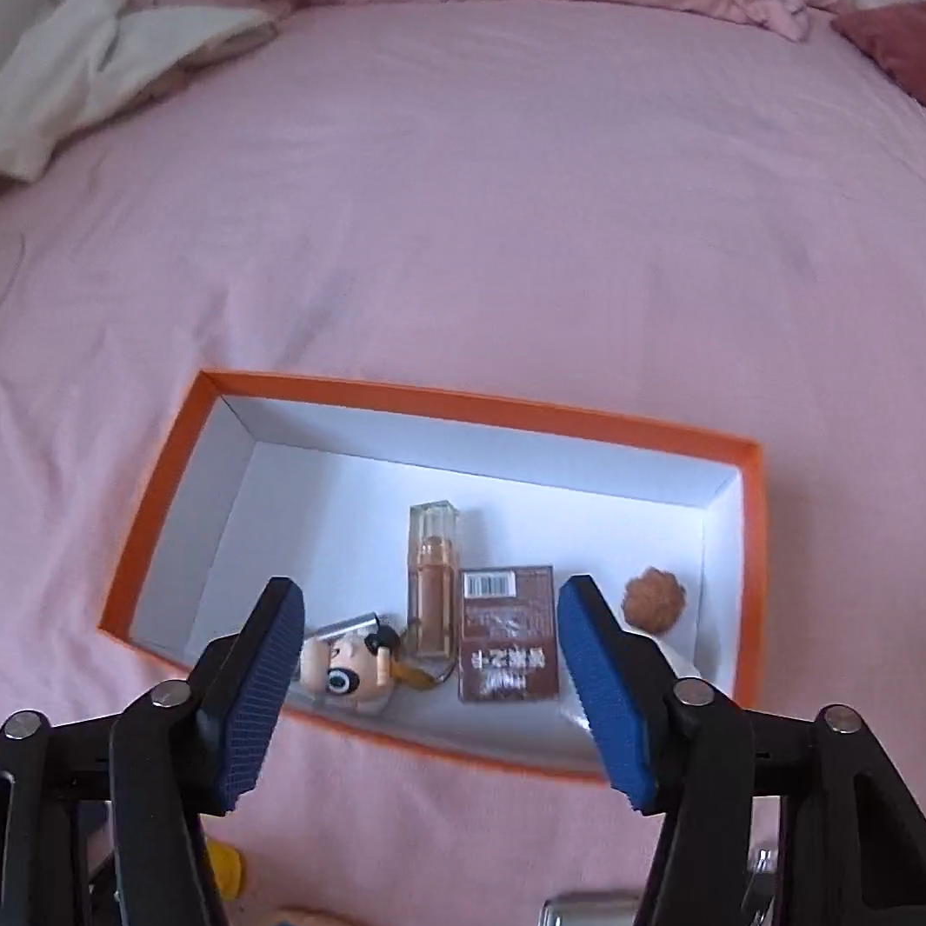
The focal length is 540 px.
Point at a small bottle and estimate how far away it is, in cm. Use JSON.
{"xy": [434, 580], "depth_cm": 21.7}
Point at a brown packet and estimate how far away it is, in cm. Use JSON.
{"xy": [507, 631], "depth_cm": 20.2}
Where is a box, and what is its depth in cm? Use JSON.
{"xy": [151, 502], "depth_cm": 20.2}
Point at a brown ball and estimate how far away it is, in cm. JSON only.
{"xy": [653, 598], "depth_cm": 19.8}
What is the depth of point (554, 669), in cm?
19.2
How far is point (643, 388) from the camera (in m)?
0.259
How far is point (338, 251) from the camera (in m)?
0.338
